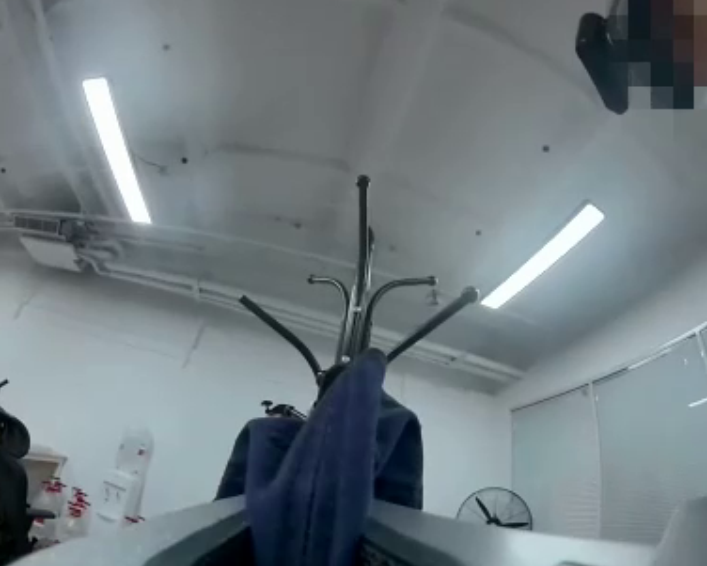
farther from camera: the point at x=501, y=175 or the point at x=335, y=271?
point at x=335, y=271
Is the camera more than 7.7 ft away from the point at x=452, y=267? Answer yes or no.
yes
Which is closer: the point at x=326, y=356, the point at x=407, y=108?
point at x=407, y=108
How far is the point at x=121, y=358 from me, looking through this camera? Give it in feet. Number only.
8.0
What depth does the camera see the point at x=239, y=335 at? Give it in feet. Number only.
10.1
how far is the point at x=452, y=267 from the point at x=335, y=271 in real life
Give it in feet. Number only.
4.8
